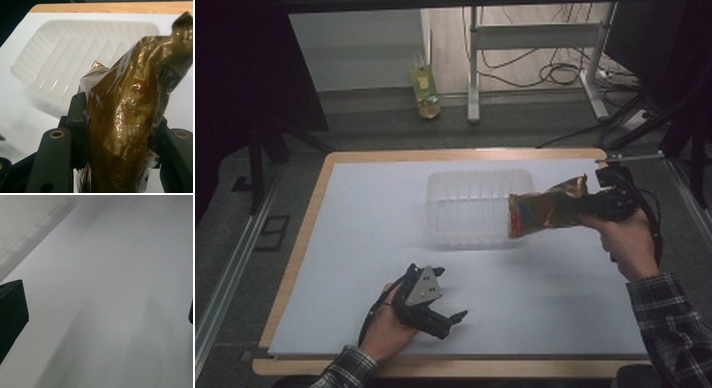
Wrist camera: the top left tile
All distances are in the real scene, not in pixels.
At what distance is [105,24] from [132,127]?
0.825ft

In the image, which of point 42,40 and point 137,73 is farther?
point 42,40

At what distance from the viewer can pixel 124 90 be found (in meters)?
0.066

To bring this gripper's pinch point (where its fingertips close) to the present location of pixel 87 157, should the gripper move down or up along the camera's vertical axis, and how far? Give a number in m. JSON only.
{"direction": "down", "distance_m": 0.020}

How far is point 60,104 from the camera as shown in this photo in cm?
27.6

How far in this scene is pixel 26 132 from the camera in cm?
34.7

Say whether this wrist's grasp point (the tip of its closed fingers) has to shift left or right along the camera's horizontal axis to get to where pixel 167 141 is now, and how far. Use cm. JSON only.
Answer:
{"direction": "right", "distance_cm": 2.2}

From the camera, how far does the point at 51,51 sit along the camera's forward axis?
36.6 cm

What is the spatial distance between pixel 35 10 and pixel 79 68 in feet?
1.517

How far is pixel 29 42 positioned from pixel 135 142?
12.90 inches

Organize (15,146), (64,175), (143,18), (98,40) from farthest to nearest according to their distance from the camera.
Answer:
(143,18) > (15,146) > (98,40) > (64,175)

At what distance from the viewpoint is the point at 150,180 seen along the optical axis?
9.12 inches

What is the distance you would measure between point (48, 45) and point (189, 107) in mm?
284

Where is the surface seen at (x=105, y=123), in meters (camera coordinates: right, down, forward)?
(0.004, 0.010, 0.068)

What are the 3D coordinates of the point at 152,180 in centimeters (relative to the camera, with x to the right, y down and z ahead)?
(7.4, 11.1, 23.1)

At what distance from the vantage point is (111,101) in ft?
0.221

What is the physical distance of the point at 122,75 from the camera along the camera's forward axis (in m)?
0.068

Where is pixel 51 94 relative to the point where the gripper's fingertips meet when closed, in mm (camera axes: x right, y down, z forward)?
(-82, -10, 182)

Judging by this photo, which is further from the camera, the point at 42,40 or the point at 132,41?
the point at 42,40

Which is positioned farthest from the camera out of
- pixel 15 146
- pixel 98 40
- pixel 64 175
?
pixel 15 146

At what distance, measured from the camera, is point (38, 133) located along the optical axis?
335mm

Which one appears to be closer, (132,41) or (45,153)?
(45,153)

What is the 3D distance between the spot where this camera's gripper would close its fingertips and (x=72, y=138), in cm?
4.6

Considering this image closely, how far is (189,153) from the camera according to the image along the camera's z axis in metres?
0.062

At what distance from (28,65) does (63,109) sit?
0.358ft

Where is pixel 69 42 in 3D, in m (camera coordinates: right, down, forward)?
(-0.052, -0.103, 0.336)
